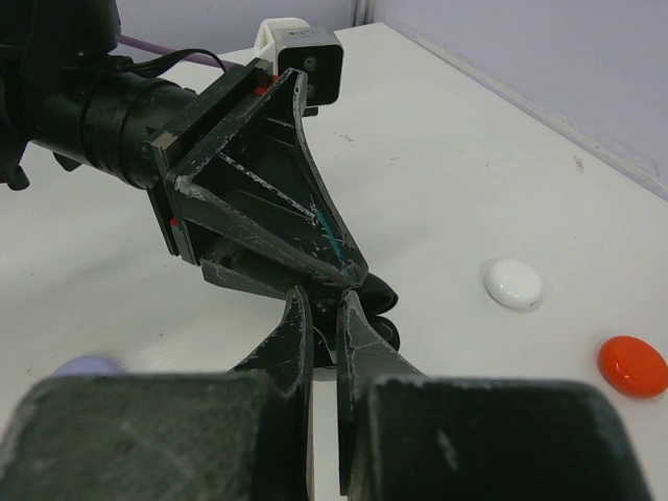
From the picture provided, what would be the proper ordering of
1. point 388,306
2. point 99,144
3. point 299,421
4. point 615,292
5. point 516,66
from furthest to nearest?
point 516,66 → point 615,292 → point 99,144 → point 388,306 → point 299,421

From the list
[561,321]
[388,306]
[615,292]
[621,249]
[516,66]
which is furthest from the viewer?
[516,66]

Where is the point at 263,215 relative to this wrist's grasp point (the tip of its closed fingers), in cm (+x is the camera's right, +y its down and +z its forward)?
(-2.7, -3.2, 1.8)

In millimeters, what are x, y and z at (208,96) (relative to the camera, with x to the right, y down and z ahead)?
(-57, -71, 184)

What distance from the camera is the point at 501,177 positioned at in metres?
0.48

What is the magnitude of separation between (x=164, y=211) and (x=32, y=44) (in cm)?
9.1

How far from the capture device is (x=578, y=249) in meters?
0.41

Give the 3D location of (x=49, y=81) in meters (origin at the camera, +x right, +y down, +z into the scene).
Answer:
(-0.137, -0.082, 0.193)

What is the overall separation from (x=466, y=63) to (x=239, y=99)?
548 mm

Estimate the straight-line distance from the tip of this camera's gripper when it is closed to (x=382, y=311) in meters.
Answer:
0.03

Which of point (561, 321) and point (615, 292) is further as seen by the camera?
point (615, 292)

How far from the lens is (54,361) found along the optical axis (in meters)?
0.29

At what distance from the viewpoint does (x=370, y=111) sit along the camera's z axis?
0.55 meters

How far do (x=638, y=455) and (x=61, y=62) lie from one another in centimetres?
42.6

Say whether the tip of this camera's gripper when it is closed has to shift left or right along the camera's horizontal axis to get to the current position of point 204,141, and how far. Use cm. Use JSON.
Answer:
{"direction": "left", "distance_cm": 5.2}

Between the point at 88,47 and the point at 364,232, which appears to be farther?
the point at 364,232

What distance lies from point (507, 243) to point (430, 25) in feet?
1.44

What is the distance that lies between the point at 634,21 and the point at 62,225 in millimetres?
621

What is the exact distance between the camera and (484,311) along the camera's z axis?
0.35 m

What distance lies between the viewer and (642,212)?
45.9cm

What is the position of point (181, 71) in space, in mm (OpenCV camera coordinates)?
(-215, -254, 569)

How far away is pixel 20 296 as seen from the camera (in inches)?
12.80

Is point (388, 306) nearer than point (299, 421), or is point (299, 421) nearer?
point (299, 421)

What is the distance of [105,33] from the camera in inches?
7.30

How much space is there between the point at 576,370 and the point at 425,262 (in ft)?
0.50

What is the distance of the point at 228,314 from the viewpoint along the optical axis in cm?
33.1

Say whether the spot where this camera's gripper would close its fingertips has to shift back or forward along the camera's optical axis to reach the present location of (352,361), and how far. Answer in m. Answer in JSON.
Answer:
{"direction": "back", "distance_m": 0.067}
